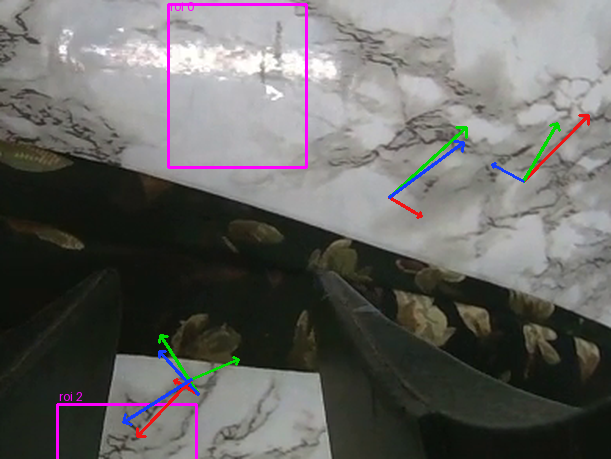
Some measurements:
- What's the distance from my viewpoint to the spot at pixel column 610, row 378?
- About 12.1 inches from the camera.
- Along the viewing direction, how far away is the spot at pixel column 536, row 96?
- Roughly 10.2 inches from the viewpoint.
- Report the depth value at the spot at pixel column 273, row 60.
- I'd estimate 7.2 inches.
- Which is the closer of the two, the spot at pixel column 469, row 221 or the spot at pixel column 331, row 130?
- The spot at pixel column 331, row 130 is closest.
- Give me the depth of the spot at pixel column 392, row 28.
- Approximately 8.1 inches.
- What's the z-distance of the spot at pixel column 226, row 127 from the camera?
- About 7.0 inches.
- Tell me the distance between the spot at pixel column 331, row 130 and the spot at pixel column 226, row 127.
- About 1.5 inches, straight-line.
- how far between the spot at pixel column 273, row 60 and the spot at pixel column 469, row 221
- 4.4 inches
